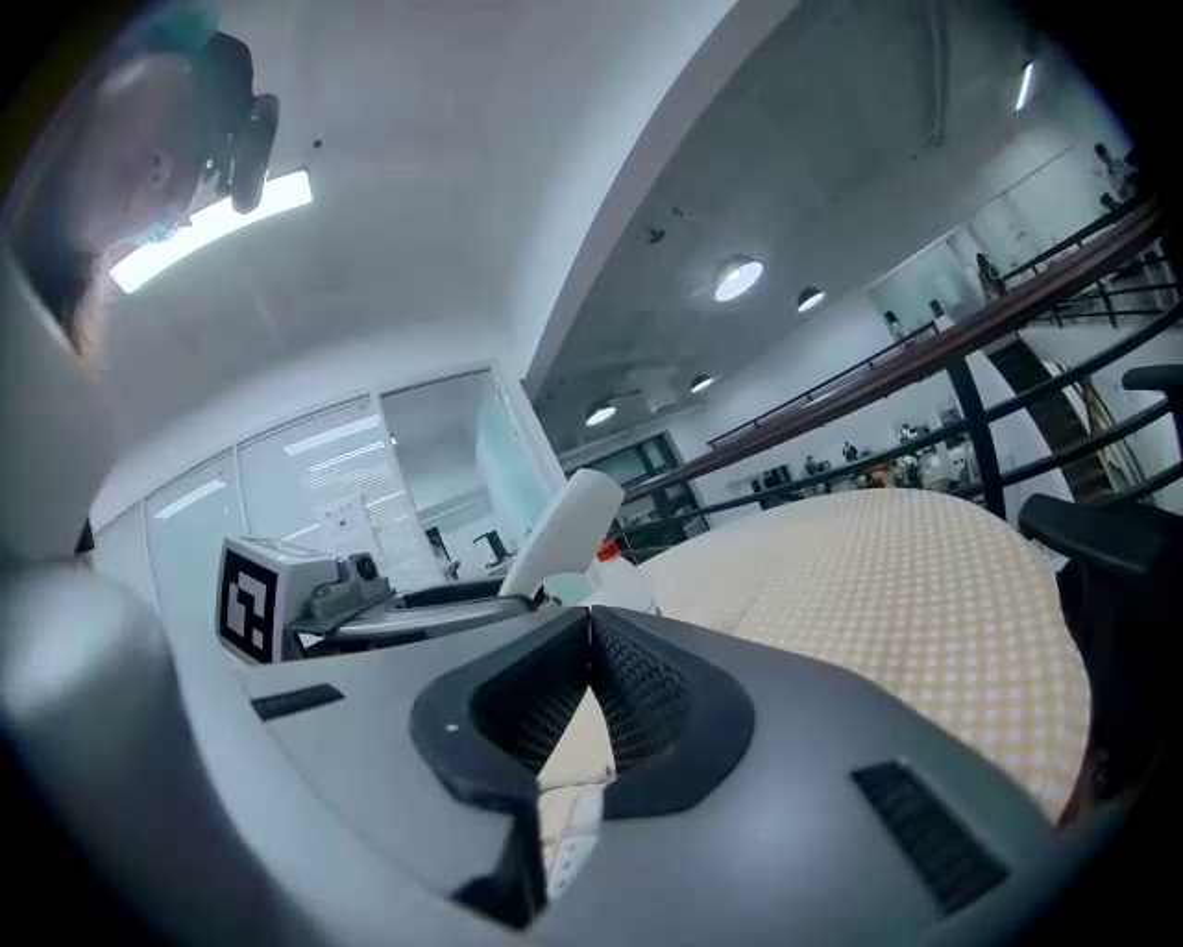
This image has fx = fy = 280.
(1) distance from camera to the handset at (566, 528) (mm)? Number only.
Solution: 137
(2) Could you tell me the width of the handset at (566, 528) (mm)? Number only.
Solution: 33
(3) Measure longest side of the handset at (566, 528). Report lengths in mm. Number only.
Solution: 71
